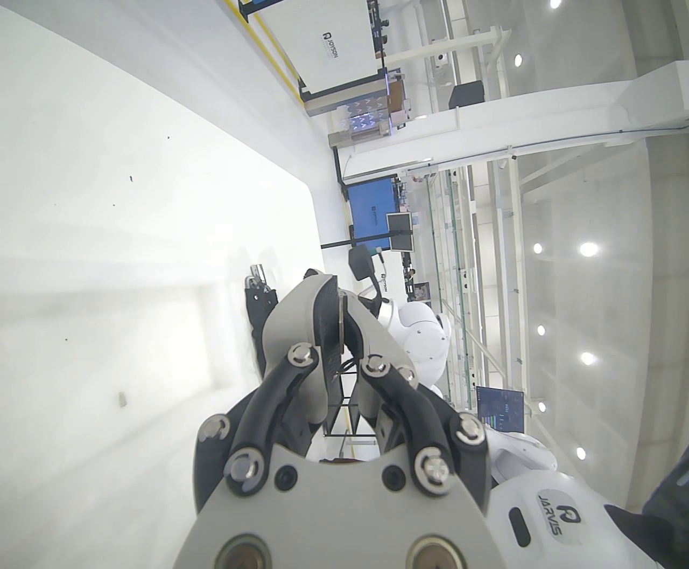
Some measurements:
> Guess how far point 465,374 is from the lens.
It's 5.16 m away.
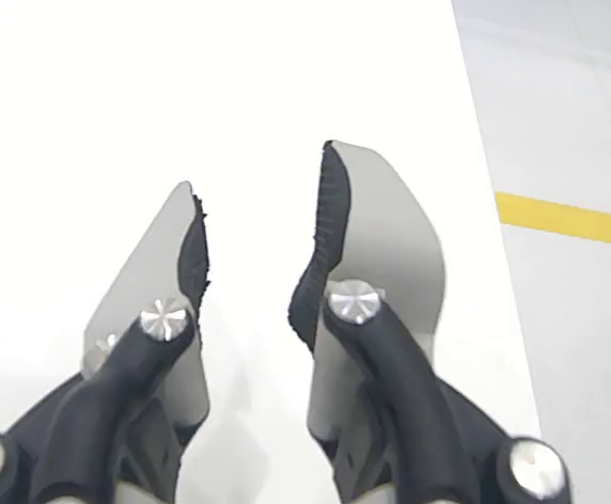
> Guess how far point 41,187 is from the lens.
It's 0.23 m away.
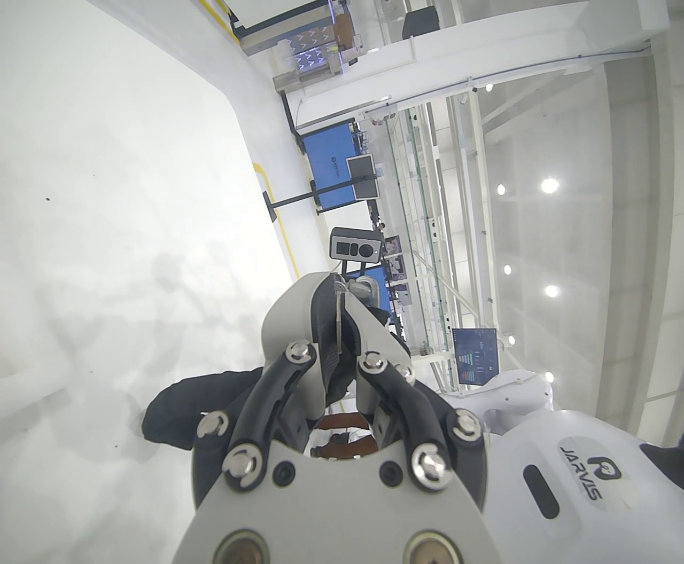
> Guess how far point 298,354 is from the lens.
It's 0.09 m away.
